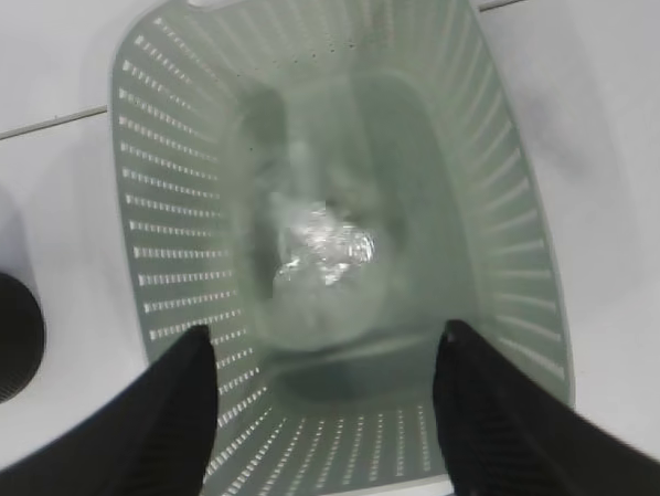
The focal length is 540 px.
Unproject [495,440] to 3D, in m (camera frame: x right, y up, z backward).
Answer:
(0.026, -0.030, -0.086)

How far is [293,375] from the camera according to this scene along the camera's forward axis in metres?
0.29

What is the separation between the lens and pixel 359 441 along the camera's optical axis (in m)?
0.25

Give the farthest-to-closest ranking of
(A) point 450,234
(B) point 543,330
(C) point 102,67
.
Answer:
(C) point 102,67 > (A) point 450,234 > (B) point 543,330

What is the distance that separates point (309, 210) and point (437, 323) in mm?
90

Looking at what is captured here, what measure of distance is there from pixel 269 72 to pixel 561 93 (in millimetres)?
150

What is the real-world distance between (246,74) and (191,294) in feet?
0.38

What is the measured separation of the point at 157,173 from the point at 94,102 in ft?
0.37

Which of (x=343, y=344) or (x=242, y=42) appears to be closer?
(x=242, y=42)

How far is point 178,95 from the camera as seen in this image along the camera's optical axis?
257mm

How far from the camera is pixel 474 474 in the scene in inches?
3.83

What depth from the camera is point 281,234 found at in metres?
0.30

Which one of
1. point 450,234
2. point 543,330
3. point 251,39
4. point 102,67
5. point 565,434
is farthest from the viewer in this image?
point 102,67

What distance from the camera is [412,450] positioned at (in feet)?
0.76

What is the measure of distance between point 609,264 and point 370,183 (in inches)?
4.89

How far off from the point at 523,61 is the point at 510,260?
111 mm

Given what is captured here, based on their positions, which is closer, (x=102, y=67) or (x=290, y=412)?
(x=290, y=412)

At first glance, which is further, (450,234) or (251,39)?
(450,234)

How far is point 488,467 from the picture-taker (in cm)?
8.9

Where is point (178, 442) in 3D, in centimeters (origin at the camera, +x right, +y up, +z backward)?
(-2.5, -3.2, -9.3)

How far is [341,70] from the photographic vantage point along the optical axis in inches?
11.38

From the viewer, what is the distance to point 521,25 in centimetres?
27.8

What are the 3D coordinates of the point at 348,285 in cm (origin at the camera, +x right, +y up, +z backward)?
(1.0, -2.0, -28.9)
